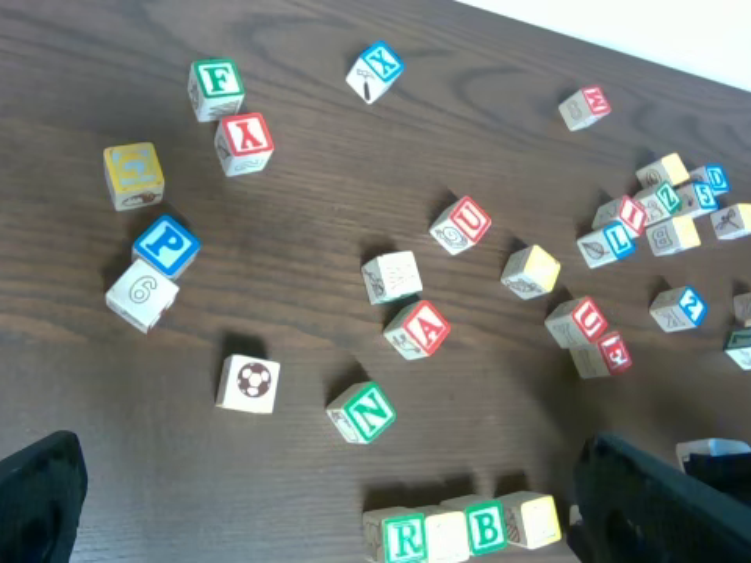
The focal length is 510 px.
Query: Am I right that the pale block at (251, 374) is wider than 20 millimeters? Answer yes or no.
Result: Yes
Query: For my lab report, what is the width of the yellow block at (132, 166)? Report lengths in millimeters.
Result: 30 millimeters
Query: What's the distance between the pale block at (251, 374) and the yellow block at (132, 166)? Report lengths in millimeters.
Result: 147 millimeters
